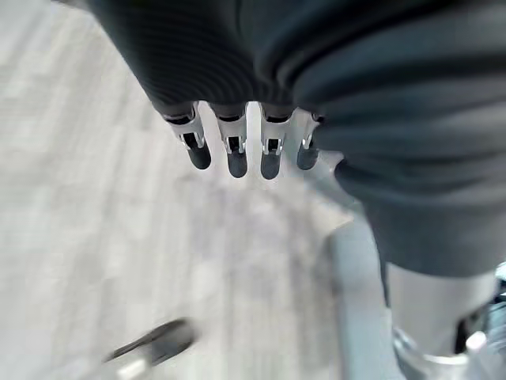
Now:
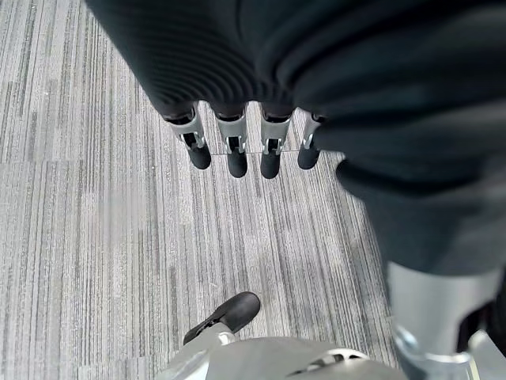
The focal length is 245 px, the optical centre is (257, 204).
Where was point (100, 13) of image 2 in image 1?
on the gripper
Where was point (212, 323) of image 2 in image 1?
[132, 349]
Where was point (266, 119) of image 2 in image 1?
on the gripper
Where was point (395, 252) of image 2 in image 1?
on the gripper
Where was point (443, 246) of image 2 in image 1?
on the gripper
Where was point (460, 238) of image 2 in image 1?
on the gripper
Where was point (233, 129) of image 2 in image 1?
on the gripper
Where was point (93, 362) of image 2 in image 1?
out of view
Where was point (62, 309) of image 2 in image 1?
out of view
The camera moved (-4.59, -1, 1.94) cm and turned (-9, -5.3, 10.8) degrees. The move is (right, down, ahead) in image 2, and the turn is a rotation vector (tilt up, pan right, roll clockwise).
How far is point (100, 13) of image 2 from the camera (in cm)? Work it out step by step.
In image 1: it moves with the camera, so can't triangulate
Depth by eye: about 8.1 cm
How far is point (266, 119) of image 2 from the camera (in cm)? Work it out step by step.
In image 1: it moves with the camera, so can't triangulate
Depth by eye: about 17.2 cm
